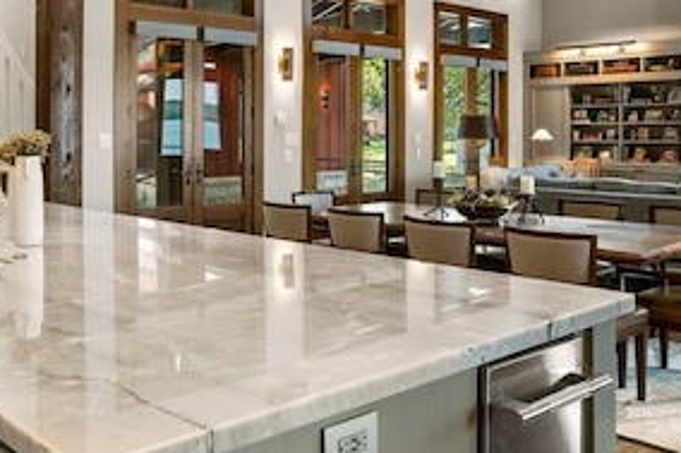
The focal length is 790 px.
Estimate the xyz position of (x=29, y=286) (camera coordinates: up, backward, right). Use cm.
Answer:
(-16, -199, -81)

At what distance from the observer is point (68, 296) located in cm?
189

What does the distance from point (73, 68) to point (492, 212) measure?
3.44m

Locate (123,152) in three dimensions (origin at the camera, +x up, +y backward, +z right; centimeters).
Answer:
(63, -652, -185)

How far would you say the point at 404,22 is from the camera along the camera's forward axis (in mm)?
9216

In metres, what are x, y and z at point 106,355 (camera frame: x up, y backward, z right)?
(-0.23, -1.41, -0.42)

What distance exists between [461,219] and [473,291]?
129 inches

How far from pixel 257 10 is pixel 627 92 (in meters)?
6.06

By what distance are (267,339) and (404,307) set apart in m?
0.41

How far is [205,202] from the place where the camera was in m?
7.27

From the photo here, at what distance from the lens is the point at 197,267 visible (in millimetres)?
2345

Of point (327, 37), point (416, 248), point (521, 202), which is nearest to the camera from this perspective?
point (416, 248)

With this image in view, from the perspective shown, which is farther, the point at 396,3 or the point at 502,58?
the point at 502,58

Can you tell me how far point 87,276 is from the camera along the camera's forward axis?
2.14m

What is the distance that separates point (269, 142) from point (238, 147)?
0.36 meters

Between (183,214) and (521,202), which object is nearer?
(521,202)

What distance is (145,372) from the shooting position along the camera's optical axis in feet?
4.35

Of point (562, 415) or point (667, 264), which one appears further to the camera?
point (667, 264)

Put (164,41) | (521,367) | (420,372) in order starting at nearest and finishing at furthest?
(420,372) < (521,367) < (164,41)

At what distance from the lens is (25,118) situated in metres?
6.55

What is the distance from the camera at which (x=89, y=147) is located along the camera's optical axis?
622cm

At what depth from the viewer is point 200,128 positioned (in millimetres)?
7179

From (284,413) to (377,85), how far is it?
8150 millimetres
